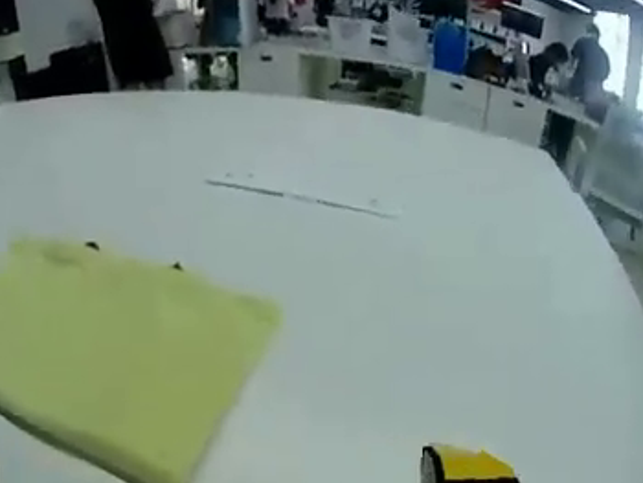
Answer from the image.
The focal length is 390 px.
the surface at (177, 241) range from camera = 45.0 cm
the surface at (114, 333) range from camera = 31.0 cm
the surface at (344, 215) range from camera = 53.3 cm
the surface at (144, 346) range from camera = 30.5 cm
